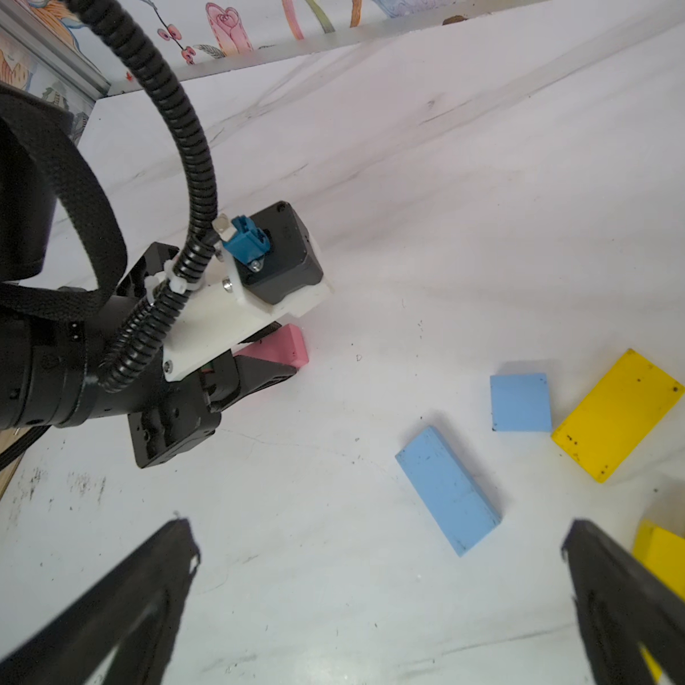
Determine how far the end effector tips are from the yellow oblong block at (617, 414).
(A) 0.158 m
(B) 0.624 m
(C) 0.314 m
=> A
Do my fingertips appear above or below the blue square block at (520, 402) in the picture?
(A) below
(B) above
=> A
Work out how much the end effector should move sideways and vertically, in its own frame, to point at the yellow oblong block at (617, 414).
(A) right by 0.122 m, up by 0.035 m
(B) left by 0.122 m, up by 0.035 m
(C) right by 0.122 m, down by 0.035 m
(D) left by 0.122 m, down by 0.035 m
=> C
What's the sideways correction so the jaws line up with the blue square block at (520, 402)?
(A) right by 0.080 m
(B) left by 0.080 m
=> A
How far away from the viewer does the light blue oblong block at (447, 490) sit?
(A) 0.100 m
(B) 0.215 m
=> B
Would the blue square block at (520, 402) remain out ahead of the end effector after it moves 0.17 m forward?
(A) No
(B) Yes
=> A
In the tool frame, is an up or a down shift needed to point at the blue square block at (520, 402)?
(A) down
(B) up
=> A
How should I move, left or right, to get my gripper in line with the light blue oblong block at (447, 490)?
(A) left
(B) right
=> B
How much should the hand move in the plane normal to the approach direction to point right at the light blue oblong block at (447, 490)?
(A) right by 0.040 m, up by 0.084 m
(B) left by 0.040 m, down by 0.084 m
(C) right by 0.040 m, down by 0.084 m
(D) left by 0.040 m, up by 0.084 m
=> C
